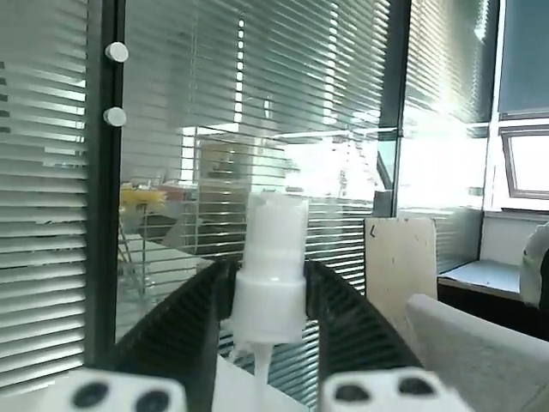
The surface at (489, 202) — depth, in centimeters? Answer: 191.2 cm
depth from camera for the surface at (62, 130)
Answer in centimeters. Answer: 64.4 cm
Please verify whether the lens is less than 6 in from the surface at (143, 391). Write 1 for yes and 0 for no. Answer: 1
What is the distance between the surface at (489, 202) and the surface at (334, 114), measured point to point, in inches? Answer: 47.0 in
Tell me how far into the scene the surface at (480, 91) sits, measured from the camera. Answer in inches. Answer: 71.7 in
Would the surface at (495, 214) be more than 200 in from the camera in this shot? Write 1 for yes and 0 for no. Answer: 0
